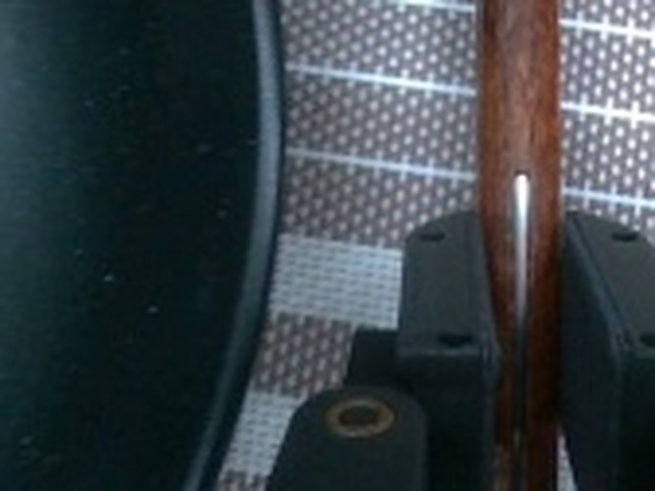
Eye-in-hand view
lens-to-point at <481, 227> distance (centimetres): 9.3
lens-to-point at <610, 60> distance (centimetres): 12.0
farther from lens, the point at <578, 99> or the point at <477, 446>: point at <578, 99>
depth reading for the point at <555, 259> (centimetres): 9.1
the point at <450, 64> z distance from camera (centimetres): 12.3
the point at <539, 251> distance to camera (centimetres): 9.0
